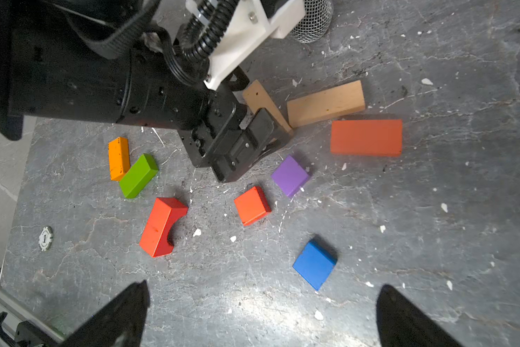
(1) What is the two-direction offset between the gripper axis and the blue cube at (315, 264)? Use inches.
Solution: Right: 2.0 in / down: 3.6 in
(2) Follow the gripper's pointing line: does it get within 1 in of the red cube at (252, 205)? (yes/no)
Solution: No
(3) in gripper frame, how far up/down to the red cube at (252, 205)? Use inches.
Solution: Down: 2.6 in
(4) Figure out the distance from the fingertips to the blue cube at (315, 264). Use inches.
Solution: 5.4 in
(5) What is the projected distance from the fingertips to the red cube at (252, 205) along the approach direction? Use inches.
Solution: 5.6 in
